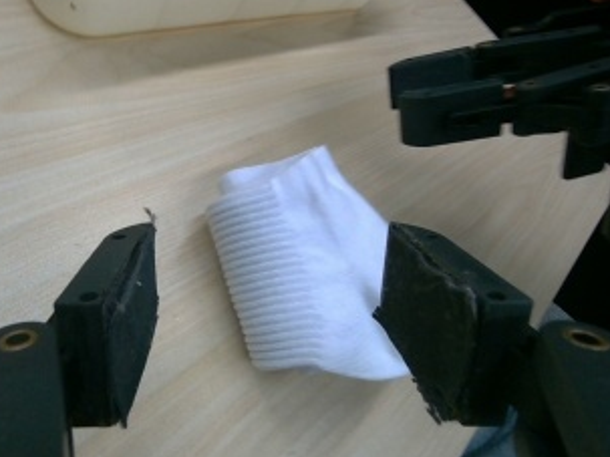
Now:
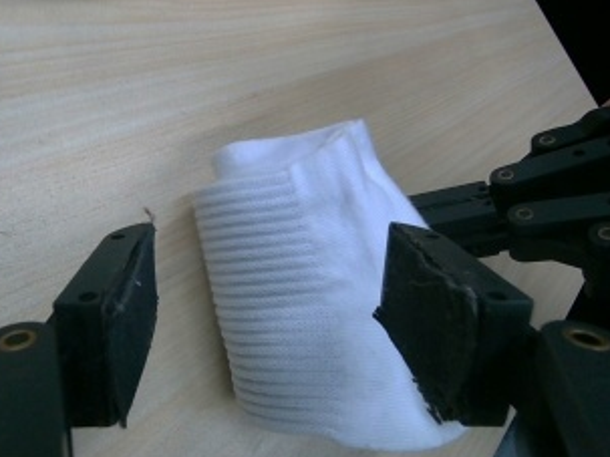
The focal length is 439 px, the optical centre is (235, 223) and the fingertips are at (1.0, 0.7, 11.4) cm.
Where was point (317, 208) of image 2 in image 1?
[292, 207]
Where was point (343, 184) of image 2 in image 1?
[309, 188]
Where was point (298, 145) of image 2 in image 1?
[279, 167]
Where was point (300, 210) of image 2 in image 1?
[280, 209]
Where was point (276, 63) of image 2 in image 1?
[266, 113]
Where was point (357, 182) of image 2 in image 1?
[319, 186]
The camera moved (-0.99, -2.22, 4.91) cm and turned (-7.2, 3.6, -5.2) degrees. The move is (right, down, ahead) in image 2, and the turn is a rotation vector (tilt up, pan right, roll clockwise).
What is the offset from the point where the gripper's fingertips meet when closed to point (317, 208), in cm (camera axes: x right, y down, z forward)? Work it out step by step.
Match in image 1: (292, 207)
Lens distortion: small
Without the rotation = (292, 207) rotated by (7.2, -3.6, 5.2) degrees = (268, 156)
Disparity in y = 156 - 208 = -52 px
Pixels from centre = 156 - 223 = -67 px
Depth = (focal length * move down - pixels from centre * move ahead) / disparity = (439 * (-2.22) - (-67) * 4.91) / (-52) = (-974.58 - (-328.97)) / (-52) = -645.61 / (-52) = 12.4 cm
Right of the camera = (x - centre x) * depth / focal length = (317 - 235) * 12.4 / 439 = 2.3 cm
Down from the camera = (y - centre y) * depth / focal length = (208 - 223) * 12.4 / 439 = -0.4 cm
Offset = (right, down, depth) - fingertips = (2.3, -0.4, 12.4) - (1.0, 0.7, 11.4) = (1.3, -1.1, 1.0) cm
Would the fingertips close on that exact spot? maybe
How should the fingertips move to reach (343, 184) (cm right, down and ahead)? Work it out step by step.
Match in image 1: (309, 188)
Lens distortion: small
Without the rotation = (309, 188) rotated by (7.2, -3.6, 5.2) degrees = (287, 138)
Disparity in x = 287 - 343 = -56 px
Pixels from centre = 287 - 235 = 52 px
Depth = (focal length * move right - pixels from centre * move ahead) / disparity = (439 * (-0.99) - 52 * 4.91) / (-56) = (-434.61 - 255.32) / (-56) = -689.93 / (-56) = 12.3 cm
Right of the camera = (x - centre x) * depth / focal length = (343 - 235) * 12.3 / 439 = 3.0 cm
Down from the camera = (y - centre y) * depth / focal length = (184 - 223) * 12.3 / 439 = -1.1 cm
Offset = (right, down, depth) - fingertips = (3.0, -1.1, 12.3) - (1.0, 0.7, 11.4) = (2.0, -1.8, 0.9) cm
Would the fingertips close on that exact spot? maybe
